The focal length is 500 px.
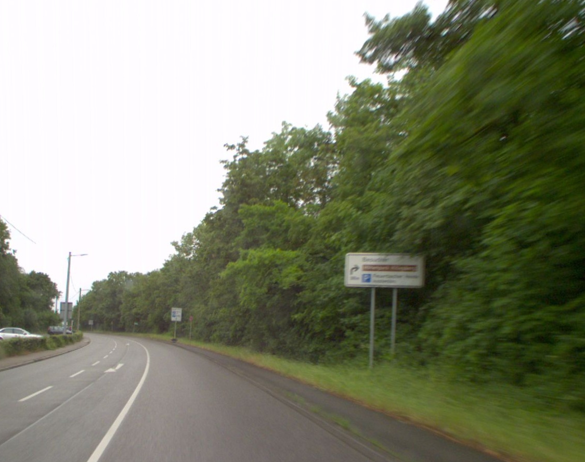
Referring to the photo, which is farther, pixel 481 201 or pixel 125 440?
pixel 481 201

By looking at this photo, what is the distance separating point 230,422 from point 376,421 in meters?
2.27

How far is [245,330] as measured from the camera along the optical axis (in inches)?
1469

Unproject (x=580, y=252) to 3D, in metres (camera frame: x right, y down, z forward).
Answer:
(4.69, 0.48, 9.86)

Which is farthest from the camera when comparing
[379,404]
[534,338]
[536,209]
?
[534,338]

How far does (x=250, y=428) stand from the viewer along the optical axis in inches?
297

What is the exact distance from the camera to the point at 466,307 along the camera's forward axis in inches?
461

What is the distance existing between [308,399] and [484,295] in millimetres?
4782

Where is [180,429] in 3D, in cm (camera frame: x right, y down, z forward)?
(-172, 299, 728)

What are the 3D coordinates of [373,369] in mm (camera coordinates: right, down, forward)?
(2201, 3869, 14607)

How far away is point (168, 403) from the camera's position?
1002cm

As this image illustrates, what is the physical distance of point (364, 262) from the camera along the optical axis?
643 inches

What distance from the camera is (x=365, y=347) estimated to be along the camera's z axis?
16.4 m

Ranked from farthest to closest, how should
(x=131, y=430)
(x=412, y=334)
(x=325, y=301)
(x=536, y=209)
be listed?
(x=325, y=301) > (x=412, y=334) > (x=536, y=209) > (x=131, y=430)

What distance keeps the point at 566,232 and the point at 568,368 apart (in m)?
3.15

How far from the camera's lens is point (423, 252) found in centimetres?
1613

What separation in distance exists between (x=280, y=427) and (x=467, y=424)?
100 inches

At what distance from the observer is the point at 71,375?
15727 millimetres

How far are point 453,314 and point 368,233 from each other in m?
7.18

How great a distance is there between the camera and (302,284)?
65.9 feet

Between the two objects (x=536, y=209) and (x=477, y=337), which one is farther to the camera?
(x=477, y=337)

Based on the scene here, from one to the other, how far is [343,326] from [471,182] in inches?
478
